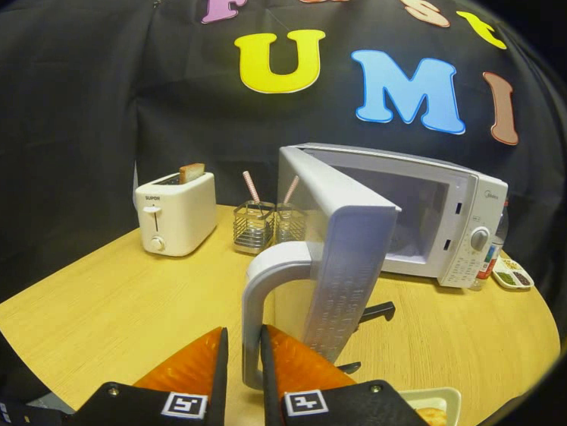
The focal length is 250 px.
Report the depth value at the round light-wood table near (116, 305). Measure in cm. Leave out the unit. 30.8
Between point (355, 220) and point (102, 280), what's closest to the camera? point (355, 220)
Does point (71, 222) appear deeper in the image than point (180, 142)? no
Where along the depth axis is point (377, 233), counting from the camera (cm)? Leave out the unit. 10.1
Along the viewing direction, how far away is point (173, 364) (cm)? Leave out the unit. 8.2
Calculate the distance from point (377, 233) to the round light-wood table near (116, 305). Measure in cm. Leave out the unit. 40.4
